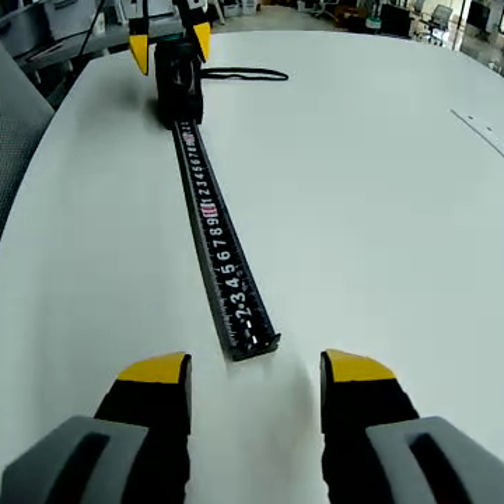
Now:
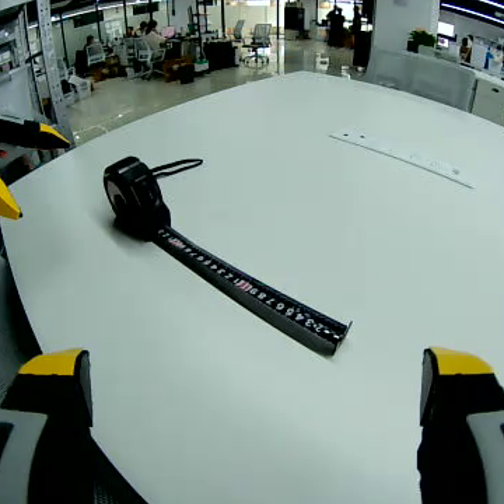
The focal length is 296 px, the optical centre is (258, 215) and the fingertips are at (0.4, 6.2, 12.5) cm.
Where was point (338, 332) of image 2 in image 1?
[259, 339]
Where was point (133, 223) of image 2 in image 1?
[164, 106]
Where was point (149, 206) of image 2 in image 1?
[184, 92]
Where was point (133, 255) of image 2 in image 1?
[148, 138]
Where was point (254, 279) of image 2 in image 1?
[226, 211]
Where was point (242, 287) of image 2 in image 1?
[206, 211]
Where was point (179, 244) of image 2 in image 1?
[190, 141]
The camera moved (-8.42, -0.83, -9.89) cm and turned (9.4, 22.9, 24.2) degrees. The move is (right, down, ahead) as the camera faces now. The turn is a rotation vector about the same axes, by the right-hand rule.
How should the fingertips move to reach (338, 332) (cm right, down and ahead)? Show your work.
Same point in image 1: (259, 339)
Lens distortion: large, but it mostly cancels out here
With the camera's turn undone = (259, 339) rotated by (-9.4, -22.9, -24.2) degrees = (204, 421)
Disparity in x = 204 - 338 = -134 px
Pixels from centre = 204 - 258 = -54 px
Depth = (focal length * move right - pixels from centre * move ahead) / disparity = (296 * (-8.42) - (-54) * (-9.89)) / (-134) = (-2492.32 - 534.06) / (-134) = -3026.38 / (-134) = 22.6 cm
Right of the camera ≈ 6.6 cm
Down from the camera ≈ 9.7 cm
Offset = (right, down, depth) - fingertips = (6.6, 9.7, 22.6) - (0.4, 6.2, 12.5) = (6.2, 3.5, 10.1) cm
Between the fingers? no
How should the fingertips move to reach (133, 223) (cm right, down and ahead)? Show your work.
Same point in image 1: (164, 106)
Lens distortion: large, but it mostly cancels out here
With the camera's turn undone = (164, 106) rotated by (-9.4, -22.9, -24.2) degrees = (-23, 223)
Disparity in x = -23 - 133 = -156 px
Pixels from centre = -23 - 258 = -281 px
Depth = (focal length * move right - pixels from centre * move ahead) / disparity = (296 * (-8.42) - (-281) * (-9.89)) / (-156) = (-2492.32 - 2779.09) / (-156) = -5271.41 / (-156) = 33.8 cm
Right of the camera ≈ -15.2 cm
Down from the camera ≈ 1.0 cm
Offset = (right, down, depth) - fingertips = (-15.2, 1.0, 33.8) - (0.4, 6.2, 12.5) = (-15.6, -5.2, 21.3) cm
Between the fingers? no
